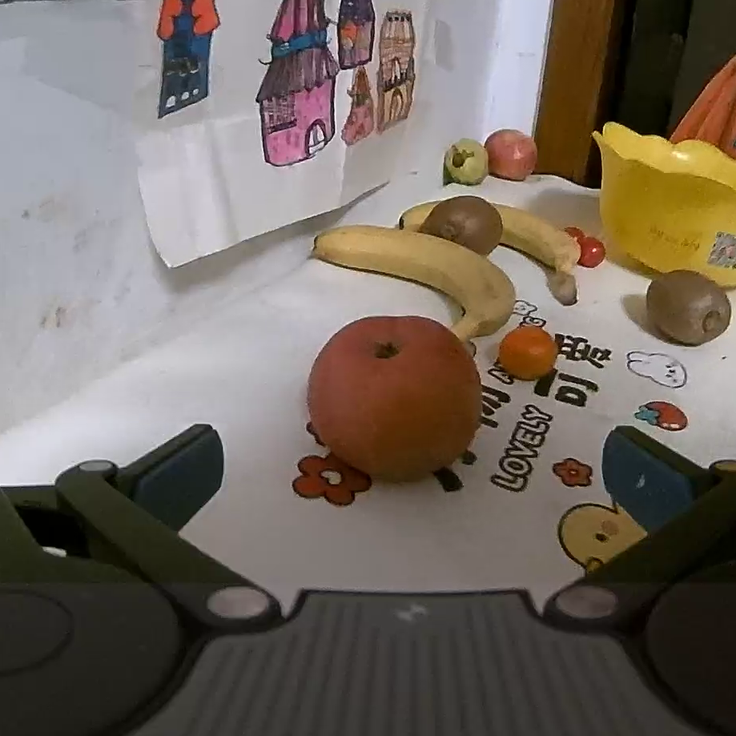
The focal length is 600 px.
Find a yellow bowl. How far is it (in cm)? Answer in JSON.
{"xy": [677, 206], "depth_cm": 41.7}
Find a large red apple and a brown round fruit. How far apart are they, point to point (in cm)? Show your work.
Large red apple: pixel (396, 394), depth ~ 21.1 cm
Brown round fruit: pixel (689, 307), depth ~ 35.6 cm
Gap in the image plane ~ 18.7 cm
Depth gap = 35.6 - 21.1 = 14.5 cm
Distance = sqrt(gap in the image plane**2 + depth gap**2) = sqrt(18.7**2 + 14.5**2) = 23.7 cm
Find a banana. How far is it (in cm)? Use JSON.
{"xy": [428, 260], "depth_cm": 39.7}
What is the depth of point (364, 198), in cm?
49.7
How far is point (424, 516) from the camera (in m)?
0.218
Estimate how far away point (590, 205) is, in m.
0.660
